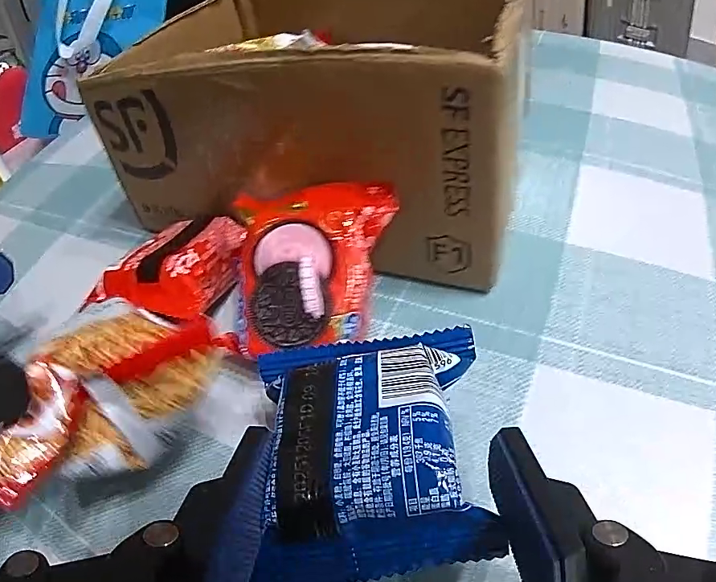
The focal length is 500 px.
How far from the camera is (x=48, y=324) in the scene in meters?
0.250

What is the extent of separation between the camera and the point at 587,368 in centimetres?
17.5

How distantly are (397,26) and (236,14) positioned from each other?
0.118m

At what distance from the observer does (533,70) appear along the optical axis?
373 millimetres

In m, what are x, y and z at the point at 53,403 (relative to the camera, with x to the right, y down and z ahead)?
(-0.098, 0.034, 0.133)

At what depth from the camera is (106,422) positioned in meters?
0.140

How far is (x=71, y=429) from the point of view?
0.135m

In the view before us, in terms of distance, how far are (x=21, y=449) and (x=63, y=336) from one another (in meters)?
0.041

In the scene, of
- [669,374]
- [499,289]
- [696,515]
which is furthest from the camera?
[499,289]

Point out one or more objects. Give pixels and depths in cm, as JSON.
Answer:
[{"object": "box", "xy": [329, 116], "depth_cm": 16.7}]

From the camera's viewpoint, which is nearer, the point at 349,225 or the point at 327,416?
the point at 327,416

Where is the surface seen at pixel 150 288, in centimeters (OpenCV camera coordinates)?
(-8.5, -0.2, 19.0)

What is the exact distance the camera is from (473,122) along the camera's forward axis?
0.148m

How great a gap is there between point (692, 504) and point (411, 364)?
112 millimetres

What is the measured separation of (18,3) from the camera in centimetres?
222.4

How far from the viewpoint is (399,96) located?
0.496ft

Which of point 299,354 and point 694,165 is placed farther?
point 694,165

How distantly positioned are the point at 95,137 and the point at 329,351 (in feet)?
1.371
